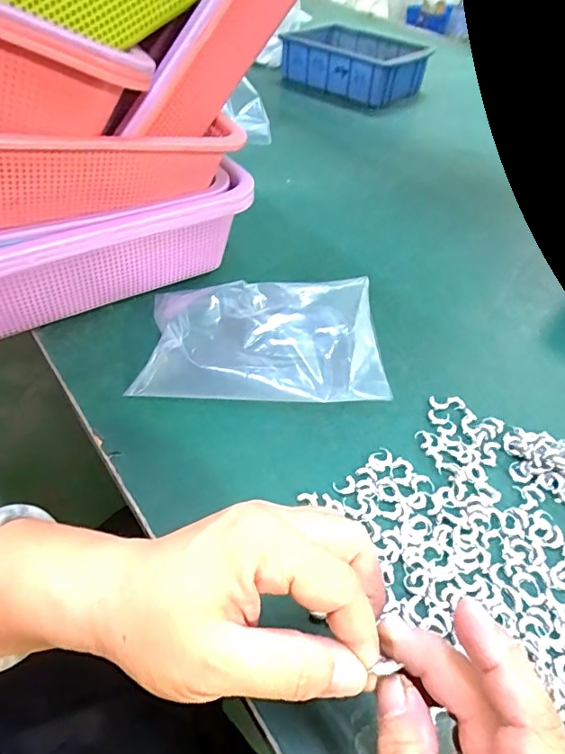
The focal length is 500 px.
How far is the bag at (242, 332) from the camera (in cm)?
40.7
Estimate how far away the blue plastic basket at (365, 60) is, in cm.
97.5
